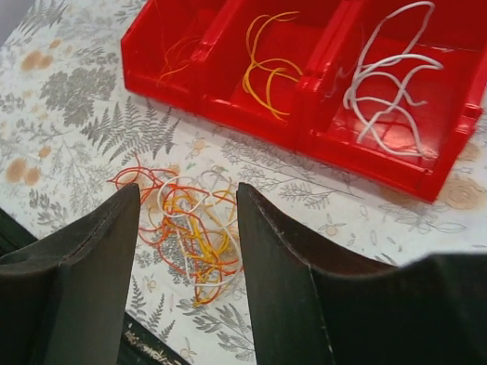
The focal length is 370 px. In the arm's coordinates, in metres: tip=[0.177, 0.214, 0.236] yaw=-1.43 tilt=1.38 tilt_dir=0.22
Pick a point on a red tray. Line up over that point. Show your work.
Red tray: pixel (204, 9)
Where the gripper would land: (290, 273)
Error right in the image: about -0.072 m
Error up in the image: about 0.359 m
Image right, in the arm's axes = (cos(yaw), sin(yaw)) = (cos(-1.43), sin(-1.43)) = (0.140, -0.990)
Image up, in the arm's axes = (-sin(yaw), cos(yaw)) = (0.990, 0.140)
Move = error right * image right + error up * image up = -0.072 * (0.140, -0.990) + 0.359 * (0.990, 0.140) = (0.345, 0.122) m
Goal = tip + move = (0.177, 0.214) + (0.345, 0.122) = (0.522, 0.336) m
Length of the move = sqrt(0.345^2 + 0.122^2) = 0.366 m
Lined up already (within 0.02 m)? 0.366 >= 0.02, so no
